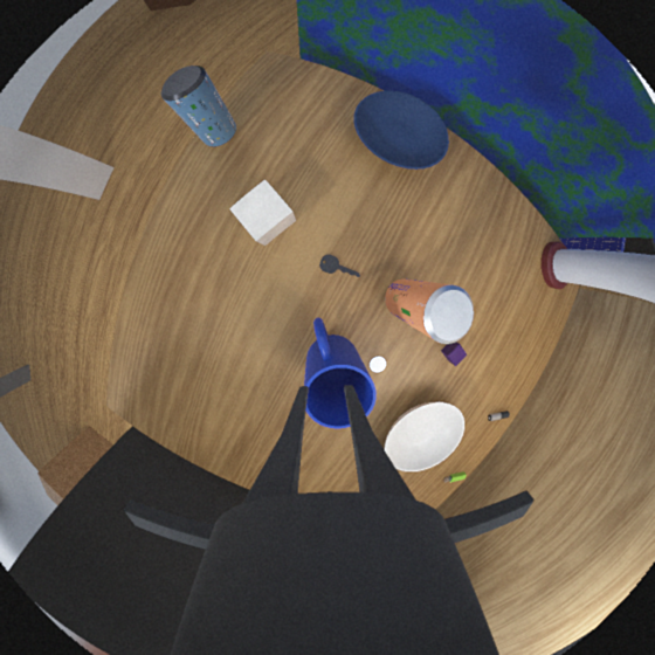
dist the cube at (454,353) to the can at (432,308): 16.8 centimetres
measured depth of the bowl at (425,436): 38.0 centimetres
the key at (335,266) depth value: 31.3 centimetres
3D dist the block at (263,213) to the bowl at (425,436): 41.5 centimetres
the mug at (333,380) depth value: 34.7 centimetres
